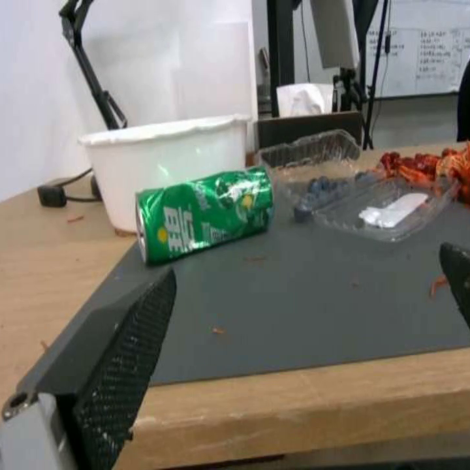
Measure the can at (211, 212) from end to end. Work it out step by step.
True span ≈ 14.4 cm
Edges: (137, 230), (272, 198)
Apparent span = √((272 - 137)² + (230 - 198)²) = 139 px
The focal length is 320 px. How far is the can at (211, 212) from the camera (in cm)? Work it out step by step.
Distance from the camera = focal length · true span / apparent span = 320 · 14.4 / 139 = 33.2 cm
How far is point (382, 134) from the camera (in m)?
2.666
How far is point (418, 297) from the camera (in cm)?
24.3
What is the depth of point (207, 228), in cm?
33.8
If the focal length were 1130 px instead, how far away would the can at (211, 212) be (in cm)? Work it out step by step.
Distance from the camera = focal length · true span / apparent span = 1130 · 14.4 / 139 = 117.1 cm
